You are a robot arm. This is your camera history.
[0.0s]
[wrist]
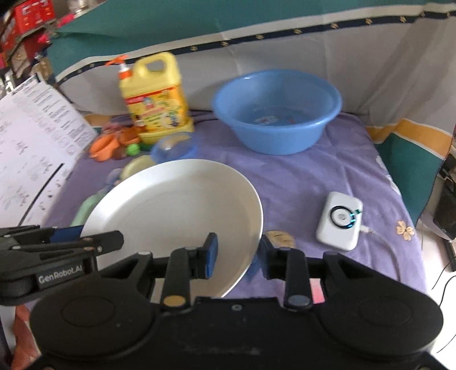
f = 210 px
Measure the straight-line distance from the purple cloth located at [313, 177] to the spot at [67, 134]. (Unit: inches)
Somewhere around 31.4 inches.
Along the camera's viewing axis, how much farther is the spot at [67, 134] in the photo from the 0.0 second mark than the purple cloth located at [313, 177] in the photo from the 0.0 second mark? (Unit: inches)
8.3 inches.
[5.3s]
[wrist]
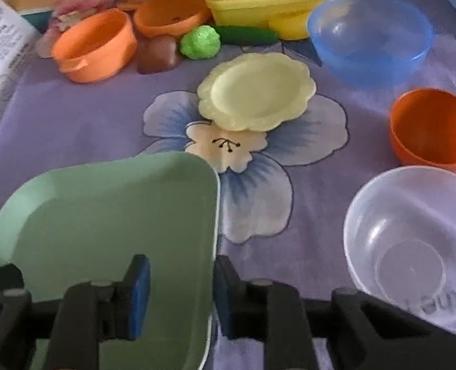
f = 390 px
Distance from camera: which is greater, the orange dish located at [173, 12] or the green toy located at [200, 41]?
That's the orange dish.
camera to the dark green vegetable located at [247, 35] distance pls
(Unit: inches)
14.4 inches from the camera.
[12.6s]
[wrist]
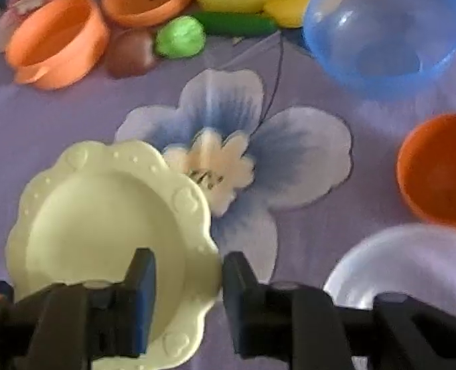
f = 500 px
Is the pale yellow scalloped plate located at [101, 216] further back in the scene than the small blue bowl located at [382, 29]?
no
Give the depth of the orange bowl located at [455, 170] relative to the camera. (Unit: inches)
Estimated at 10.2 inches.
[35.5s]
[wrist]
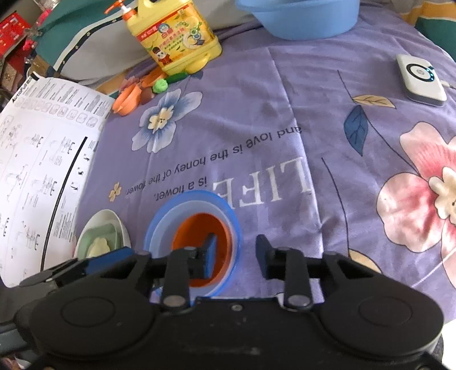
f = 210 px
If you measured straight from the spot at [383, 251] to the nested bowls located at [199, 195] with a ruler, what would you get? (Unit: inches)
My estimate is 6.4 inches.
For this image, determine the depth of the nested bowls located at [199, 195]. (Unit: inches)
About 6.7 inches.
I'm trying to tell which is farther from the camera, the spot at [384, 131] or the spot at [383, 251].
Farther: the spot at [384, 131]
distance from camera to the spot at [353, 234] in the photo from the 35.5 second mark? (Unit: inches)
Depth: 6.2 inches.
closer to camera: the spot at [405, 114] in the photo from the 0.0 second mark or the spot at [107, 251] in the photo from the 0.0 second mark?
It looks like the spot at [107, 251] in the photo from the 0.0 second mark is nearer.
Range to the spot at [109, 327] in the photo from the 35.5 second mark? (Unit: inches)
1.5 inches.
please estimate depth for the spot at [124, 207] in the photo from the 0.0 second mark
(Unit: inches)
Close to 8.0 inches.
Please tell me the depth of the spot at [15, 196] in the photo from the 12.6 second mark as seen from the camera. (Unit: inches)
Close to 14.5 inches.
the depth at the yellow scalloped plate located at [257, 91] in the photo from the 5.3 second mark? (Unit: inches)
12.8 inches or so.
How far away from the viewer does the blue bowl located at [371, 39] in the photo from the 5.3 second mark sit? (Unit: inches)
13.0 inches.
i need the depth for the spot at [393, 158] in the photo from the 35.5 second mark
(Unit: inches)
6.4 inches or so.
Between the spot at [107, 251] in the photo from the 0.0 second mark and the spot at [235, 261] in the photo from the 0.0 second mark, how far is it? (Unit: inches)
Looks like 4.4 inches.
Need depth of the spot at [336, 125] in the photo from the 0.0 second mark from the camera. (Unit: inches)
Estimated at 17.8 inches.
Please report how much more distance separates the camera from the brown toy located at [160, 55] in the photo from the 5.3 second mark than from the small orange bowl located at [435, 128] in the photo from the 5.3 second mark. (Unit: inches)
Looks like 4.7 inches.
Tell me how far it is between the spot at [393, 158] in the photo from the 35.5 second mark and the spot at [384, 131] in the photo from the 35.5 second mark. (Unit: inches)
Estimated: 1.3 inches.
